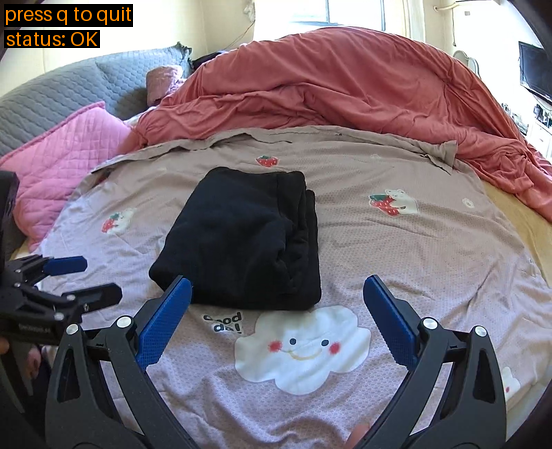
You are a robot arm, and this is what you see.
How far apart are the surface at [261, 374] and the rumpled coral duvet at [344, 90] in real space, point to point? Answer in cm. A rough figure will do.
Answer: about 74 cm
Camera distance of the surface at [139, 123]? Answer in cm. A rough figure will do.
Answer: about 73 cm
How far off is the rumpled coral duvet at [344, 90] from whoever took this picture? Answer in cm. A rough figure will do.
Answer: about 57 cm
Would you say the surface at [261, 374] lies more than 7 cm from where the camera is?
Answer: yes
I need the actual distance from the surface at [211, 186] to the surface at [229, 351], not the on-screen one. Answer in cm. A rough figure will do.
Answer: about 24 cm
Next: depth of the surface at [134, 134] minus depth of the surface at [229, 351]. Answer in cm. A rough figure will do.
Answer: about 53 cm
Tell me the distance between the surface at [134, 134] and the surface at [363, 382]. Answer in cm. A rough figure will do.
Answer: about 104 cm
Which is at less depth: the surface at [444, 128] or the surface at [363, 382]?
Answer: the surface at [363, 382]
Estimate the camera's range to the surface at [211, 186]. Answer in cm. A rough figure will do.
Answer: about 33 cm
